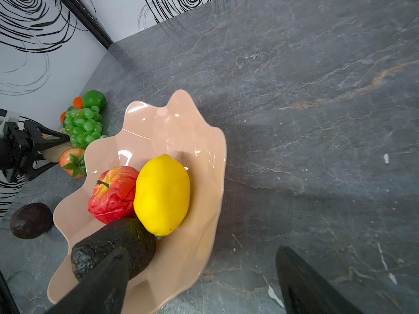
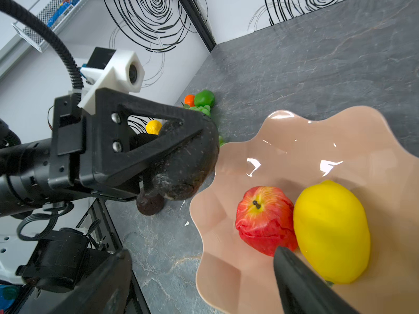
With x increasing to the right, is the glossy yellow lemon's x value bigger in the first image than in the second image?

no

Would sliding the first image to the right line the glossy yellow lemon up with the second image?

yes

